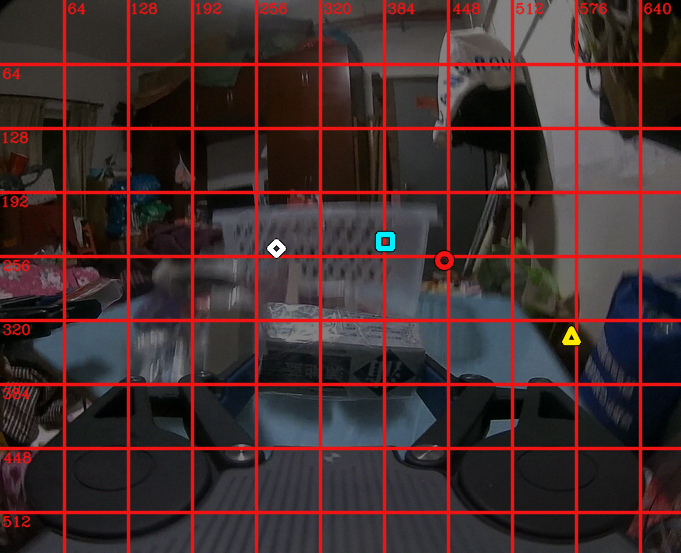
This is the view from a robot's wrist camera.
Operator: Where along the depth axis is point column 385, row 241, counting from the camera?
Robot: I'd estimate 327 millimetres.
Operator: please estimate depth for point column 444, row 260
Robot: 2679 millimetres, roughly.
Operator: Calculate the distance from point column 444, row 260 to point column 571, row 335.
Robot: Straight line: 2148 millimetres.
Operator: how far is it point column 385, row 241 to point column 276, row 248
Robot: It's about 127 millimetres.
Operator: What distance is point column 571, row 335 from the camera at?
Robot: That's 592 millimetres.
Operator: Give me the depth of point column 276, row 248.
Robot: The depth is 366 millimetres.
